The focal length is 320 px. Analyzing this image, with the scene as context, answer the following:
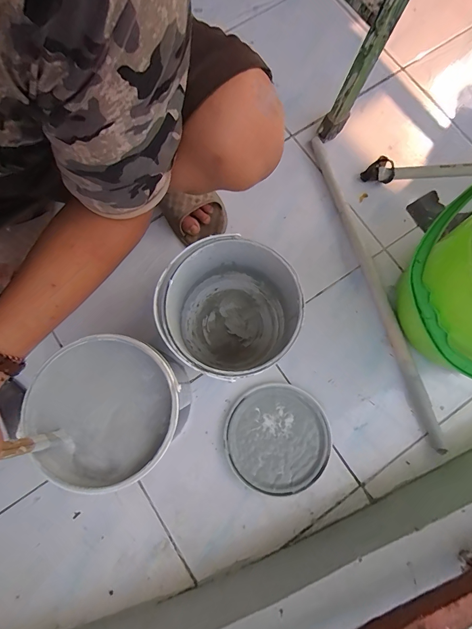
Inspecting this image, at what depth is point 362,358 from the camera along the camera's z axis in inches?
22.36

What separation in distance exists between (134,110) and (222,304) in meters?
0.407

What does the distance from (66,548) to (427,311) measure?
0.660 metres

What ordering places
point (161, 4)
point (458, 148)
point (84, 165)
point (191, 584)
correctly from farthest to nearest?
1. point (458, 148)
2. point (191, 584)
3. point (84, 165)
4. point (161, 4)

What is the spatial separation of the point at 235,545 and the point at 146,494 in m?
0.162

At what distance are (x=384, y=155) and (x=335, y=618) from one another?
2.534 ft

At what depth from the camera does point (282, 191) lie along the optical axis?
615 mm

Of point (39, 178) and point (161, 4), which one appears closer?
point (161, 4)

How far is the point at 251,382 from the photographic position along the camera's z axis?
1.835 feet

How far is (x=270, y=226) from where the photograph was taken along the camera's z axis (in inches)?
23.94

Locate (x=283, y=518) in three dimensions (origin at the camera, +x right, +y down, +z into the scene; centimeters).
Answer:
(7.6, 32.5, 51.1)

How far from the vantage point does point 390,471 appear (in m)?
0.539

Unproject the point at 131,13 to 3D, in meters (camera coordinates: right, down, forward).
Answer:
(-0.045, -0.131, 0.137)

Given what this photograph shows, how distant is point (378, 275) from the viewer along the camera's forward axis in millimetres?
594

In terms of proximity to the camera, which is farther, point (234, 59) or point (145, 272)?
point (145, 272)

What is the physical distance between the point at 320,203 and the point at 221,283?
254 mm

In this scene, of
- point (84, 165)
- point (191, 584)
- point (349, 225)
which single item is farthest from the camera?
point (349, 225)

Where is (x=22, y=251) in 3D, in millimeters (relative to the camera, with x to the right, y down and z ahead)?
(-379, -112, 561)

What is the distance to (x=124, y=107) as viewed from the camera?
18.4 centimetres

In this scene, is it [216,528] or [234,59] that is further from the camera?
[216,528]

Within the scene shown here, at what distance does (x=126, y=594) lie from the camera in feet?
1.613

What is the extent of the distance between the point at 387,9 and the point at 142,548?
35.26 inches

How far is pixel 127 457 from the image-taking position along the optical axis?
385 millimetres
